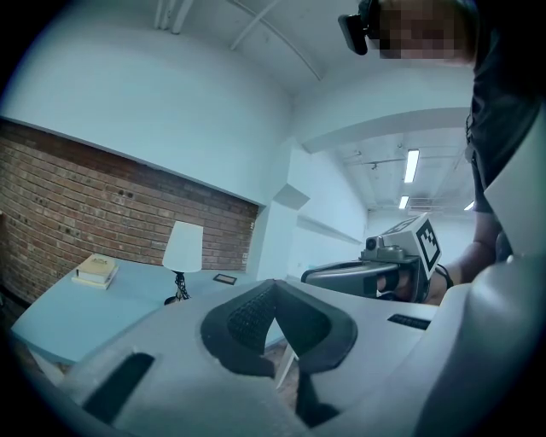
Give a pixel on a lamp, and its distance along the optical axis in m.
column 182, row 255, 0.41 m
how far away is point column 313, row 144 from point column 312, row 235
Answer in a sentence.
The Euclidean distance from point column 312, row 235 to point column 313, row 144 measures 1.38 m.
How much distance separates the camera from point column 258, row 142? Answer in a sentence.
In camera coordinates, point column 258, row 142 has a depth of 1.16 m.
